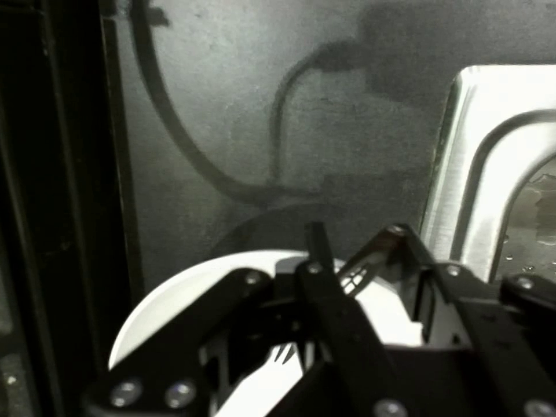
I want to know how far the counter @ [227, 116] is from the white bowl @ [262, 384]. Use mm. 171
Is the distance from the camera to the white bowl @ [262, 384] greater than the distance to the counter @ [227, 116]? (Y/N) Y
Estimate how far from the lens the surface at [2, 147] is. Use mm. 174
